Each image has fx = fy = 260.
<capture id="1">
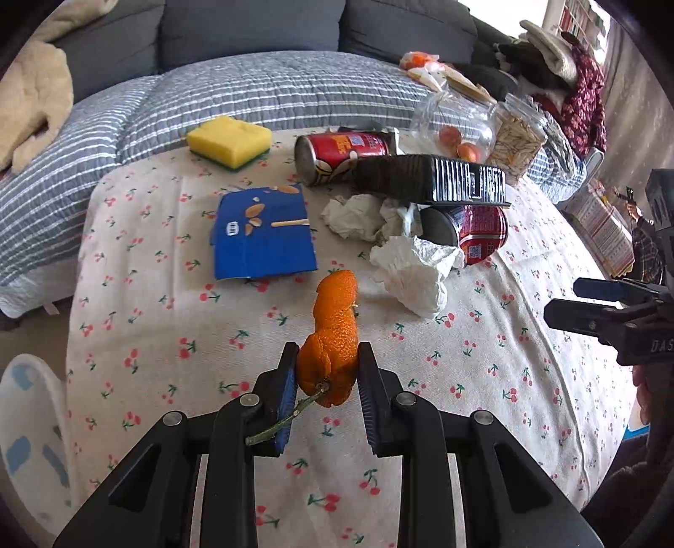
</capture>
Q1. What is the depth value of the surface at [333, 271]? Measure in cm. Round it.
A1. 19 cm.

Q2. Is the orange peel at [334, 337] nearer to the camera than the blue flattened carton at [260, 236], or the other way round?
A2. The orange peel.

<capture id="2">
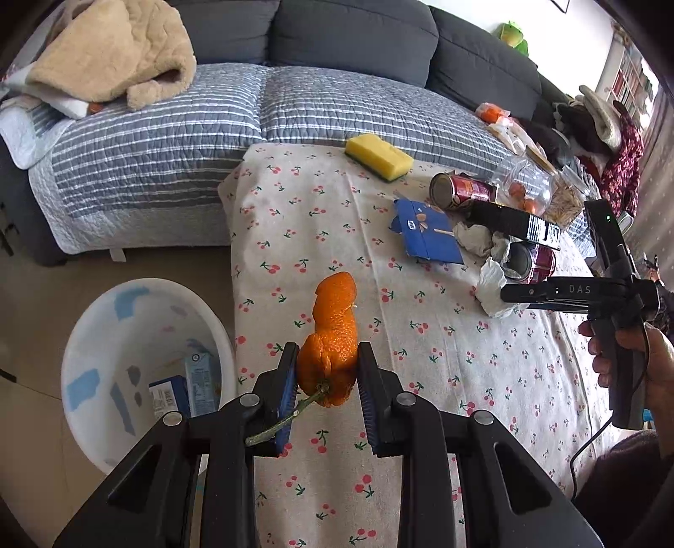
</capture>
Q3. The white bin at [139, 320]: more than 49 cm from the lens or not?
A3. No.

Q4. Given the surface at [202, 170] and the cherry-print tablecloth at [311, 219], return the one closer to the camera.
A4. The cherry-print tablecloth at [311, 219].

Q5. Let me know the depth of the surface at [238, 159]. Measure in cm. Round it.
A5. 35 cm.

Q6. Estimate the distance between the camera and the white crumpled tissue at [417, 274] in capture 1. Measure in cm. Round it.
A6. 15 cm.

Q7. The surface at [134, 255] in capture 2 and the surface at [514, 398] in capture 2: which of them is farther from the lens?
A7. The surface at [134, 255] in capture 2.

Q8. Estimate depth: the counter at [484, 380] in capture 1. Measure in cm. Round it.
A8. 16 cm.

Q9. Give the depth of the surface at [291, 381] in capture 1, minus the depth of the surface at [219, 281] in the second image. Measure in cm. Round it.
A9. -44 cm.

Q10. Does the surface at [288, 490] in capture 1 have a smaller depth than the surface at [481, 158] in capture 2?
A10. Yes.

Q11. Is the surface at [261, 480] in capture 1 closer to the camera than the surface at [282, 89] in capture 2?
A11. Yes.

